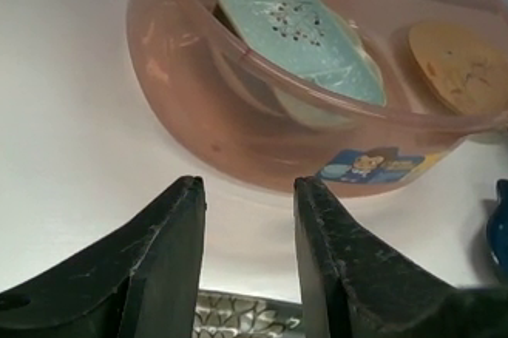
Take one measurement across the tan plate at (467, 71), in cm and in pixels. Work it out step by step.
Real size ≈ 7.6 cm
Edges: (436, 90), (484, 42)
Size in pixels = √((484 − 436)² + (90 − 42)²) = 68 px
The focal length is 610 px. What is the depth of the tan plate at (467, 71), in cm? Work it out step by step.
Distance = focal length × real size / size in pixels = 610 × 7.6 / 68 = 68.2 cm
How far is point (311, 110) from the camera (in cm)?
45.0
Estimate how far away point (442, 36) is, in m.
0.729
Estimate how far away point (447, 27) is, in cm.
72.3
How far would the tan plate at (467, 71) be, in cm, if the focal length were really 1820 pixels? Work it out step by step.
Distance = focal length × real size / size in pixels = 1820 × 7.6 / 68 = 203.4 cm
